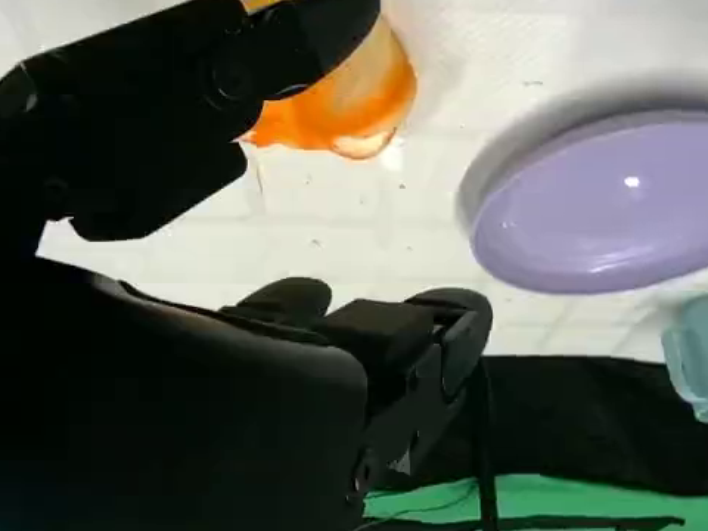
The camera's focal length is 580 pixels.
### Can you see whether the spot at <344, 102> or point <686, 242> is farther from the camera?
Point <686, 242>

### Camera-wise, the plate at <632, 198> or point <401, 255>, which is closer?
The plate at <632, 198>

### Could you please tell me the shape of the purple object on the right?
It looks oval, with a smoothly curved edge.

### Say the depth of point <328, 223>.
Around 15.9 inches

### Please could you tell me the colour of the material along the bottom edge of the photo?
Bright green

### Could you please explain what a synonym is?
A synonym is a word that means the same, or nearly the same, as another word.

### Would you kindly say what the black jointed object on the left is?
A robotic gripper

